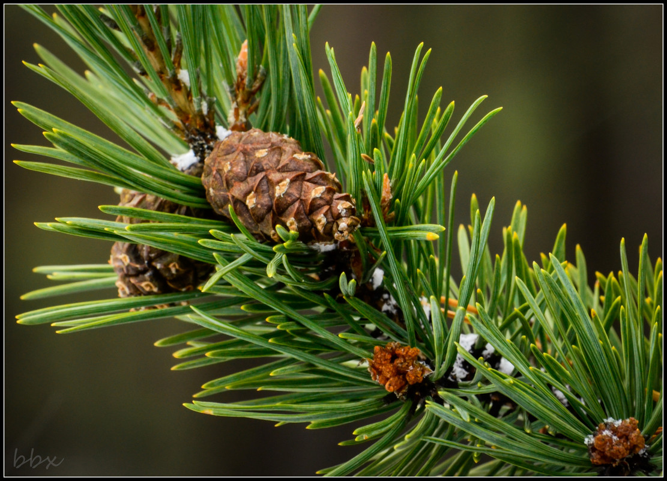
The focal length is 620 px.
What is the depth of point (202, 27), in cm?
16.3
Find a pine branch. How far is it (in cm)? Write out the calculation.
Pixel: (355, 281)
Endpoints: (29, 10), (659, 463)
Size in pixels = sqrt((659 - 29)^2 + (463 - 10)^2) = 776 px
Real size: about 20.1 cm
Depth = focal length * real size / size in pixels = 620 * 20.1 / 776 = 16.1 cm
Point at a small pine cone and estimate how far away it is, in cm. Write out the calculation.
Pixel: (277, 187)
Endpoints: (208, 157), (358, 224)
Size in pixels = sqrt((358 - 208)^2 + (224 - 157)^2) = 164 px
Real size: about 3.9 cm
Depth = focal length * real size / size in pixels = 620 * 3.9 / 164 = 14.7 cm
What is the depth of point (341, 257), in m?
0.166
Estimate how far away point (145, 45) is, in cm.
16.4
